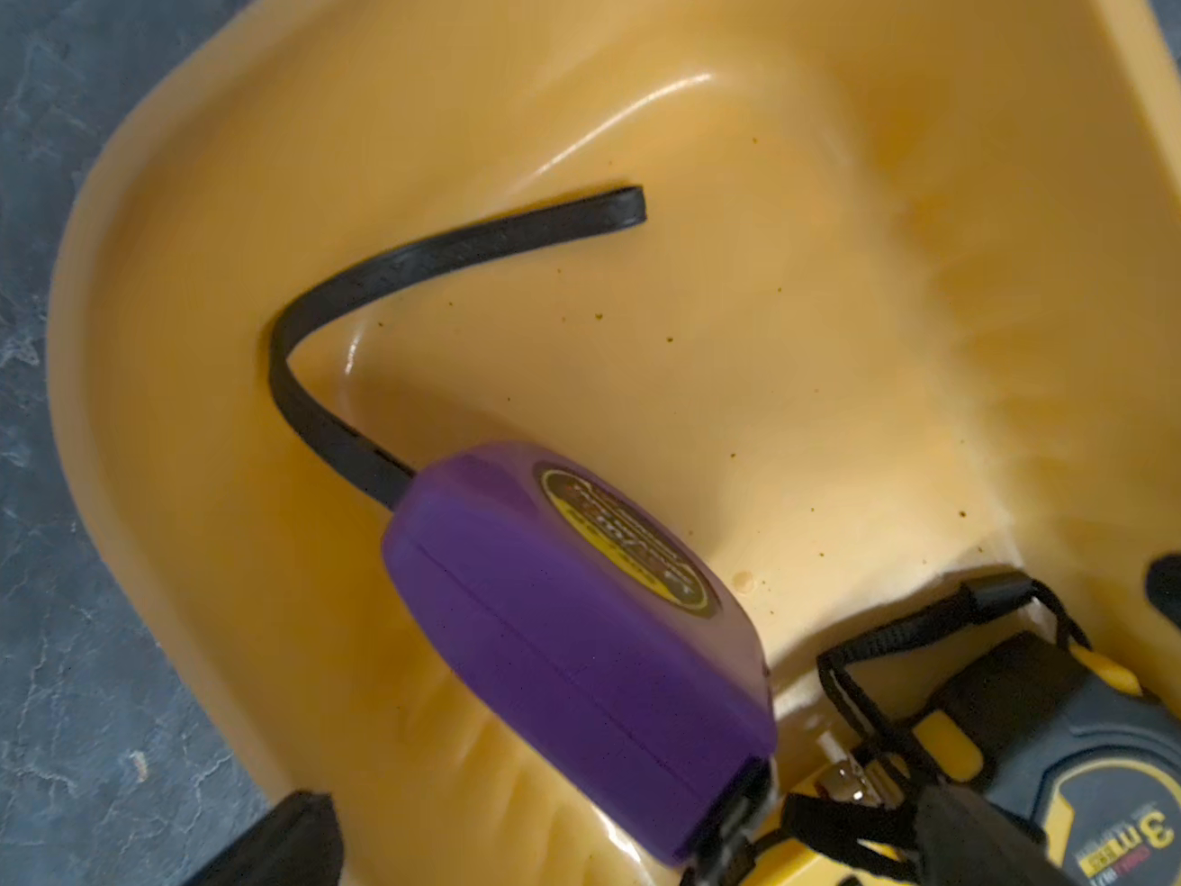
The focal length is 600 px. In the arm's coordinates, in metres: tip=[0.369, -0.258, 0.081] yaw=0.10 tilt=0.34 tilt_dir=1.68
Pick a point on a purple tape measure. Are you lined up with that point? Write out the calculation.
Purple tape measure: pixel (577, 657)
Where the gripper would land: (613, 660)
Offset right in the picture ≈ -0.004 m
Offset up in the picture ≈ 0.028 m
Picture right, in the arm's axes = (cos(yaw), sin(yaw)) = (cos(0.10), sin(0.10)) = (0.995, 0.100)
Picture up, in the arm's axes = (-sin(yaw), cos(yaw)) = (-0.100, 0.995)
Move = offset right × picture right + offset up × picture up = -0.004 × (0.995, 0.100) + 0.028 × (-0.100, 0.995) = (-0.007, 0.027) m
Target = tip + move = (0.369, -0.258) + (-0.007, 0.027) = (0.362, -0.231) m
Distance to move = √((-0.007)² + 0.027²) = 0.028 m
Lined up (within 0.02 m)? 0.028 ≥ 0.02, so no
